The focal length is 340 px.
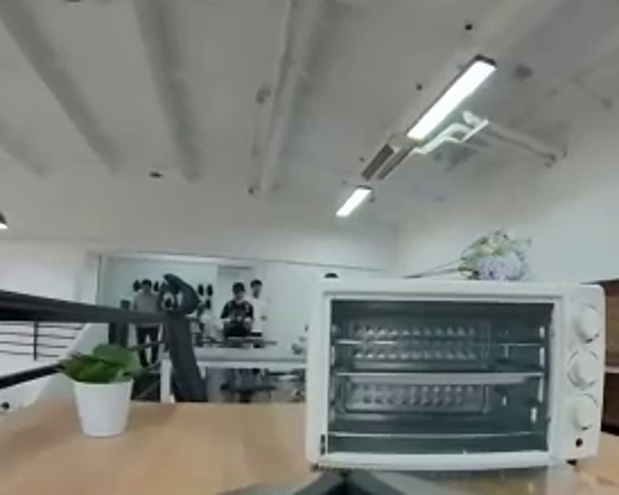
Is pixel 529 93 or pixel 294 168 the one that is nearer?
pixel 529 93

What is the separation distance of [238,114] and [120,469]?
4660mm

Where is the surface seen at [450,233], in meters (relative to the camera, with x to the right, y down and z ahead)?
(2.175, -0.255, 5.048)

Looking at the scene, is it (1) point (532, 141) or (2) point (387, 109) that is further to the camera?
(2) point (387, 109)

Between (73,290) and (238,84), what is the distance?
4.595m

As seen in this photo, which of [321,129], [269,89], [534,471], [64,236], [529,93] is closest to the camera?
[534,471]

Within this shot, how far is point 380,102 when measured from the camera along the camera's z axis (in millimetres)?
3857

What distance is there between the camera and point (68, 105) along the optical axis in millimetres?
4149

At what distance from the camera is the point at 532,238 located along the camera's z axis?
347.9 cm

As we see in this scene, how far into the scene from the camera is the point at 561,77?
2.587m

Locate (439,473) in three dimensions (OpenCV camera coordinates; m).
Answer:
(0.171, 0.299, 0.370)

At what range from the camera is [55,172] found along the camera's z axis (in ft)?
18.915

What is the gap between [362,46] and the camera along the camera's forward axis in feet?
10.134

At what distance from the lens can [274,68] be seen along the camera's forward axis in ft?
10.633

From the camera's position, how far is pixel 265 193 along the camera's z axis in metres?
6.327

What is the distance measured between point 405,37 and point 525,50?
3.474 feet

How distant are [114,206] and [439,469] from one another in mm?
6792

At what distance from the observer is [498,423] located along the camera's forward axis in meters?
0.411

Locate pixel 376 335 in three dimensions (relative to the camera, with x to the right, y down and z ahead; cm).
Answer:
(9.4, 12.4, 46.5)

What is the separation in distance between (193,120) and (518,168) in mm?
4340

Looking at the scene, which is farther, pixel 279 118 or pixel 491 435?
pixel 279 118

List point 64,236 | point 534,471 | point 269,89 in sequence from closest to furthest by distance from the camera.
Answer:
point 534,471 < point 269,89 < point 64,236

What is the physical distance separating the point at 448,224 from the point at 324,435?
5260mm
